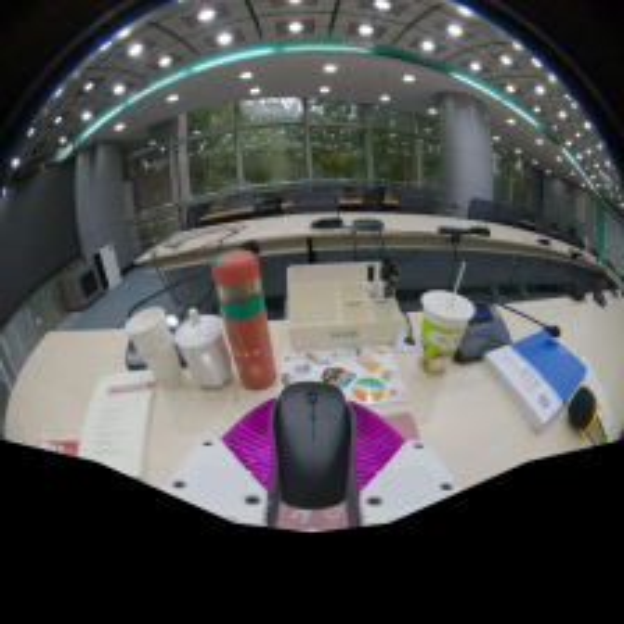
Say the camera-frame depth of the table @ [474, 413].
Approximately 0.30 meters.
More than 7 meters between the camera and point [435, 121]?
Nope.
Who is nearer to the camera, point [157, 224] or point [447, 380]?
Point [447, 380].
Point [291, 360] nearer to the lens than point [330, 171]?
Yep.
